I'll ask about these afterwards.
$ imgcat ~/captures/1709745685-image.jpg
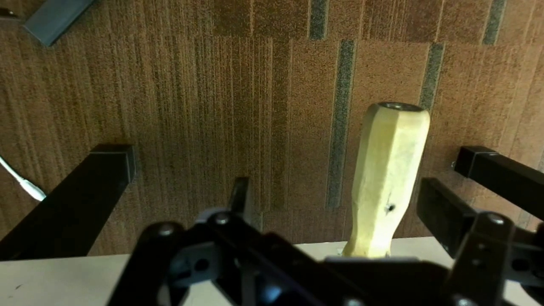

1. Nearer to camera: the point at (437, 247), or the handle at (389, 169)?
The handle at (389, 169).
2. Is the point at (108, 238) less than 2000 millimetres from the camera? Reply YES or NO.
YES.
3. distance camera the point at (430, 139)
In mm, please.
Approximately 1167 millimetres.
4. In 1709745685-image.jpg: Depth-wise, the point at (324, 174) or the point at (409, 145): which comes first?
The point at (409, 145).
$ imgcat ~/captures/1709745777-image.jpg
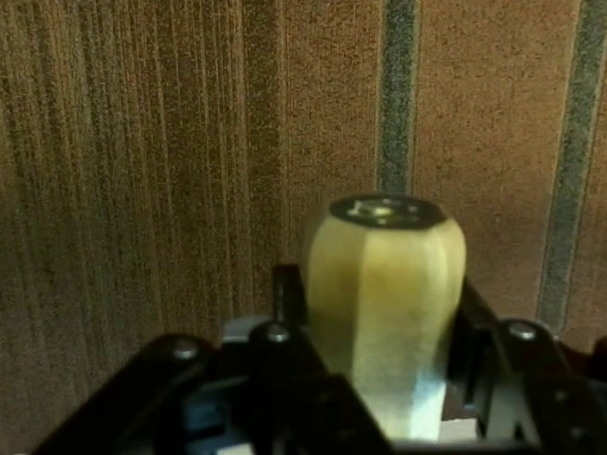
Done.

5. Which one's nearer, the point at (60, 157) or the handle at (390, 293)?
The handle at (390, 293).
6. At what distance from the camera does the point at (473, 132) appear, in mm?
Approximately 1046 millimetres.
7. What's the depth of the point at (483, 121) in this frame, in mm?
Approximately 1042 millimetres.
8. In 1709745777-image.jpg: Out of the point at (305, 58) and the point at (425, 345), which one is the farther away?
The point at (305, 58).
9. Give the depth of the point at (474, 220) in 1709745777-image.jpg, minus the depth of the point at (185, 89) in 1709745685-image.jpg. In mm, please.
146 millimetres.
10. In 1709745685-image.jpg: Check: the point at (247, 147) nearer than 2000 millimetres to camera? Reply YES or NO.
YES.
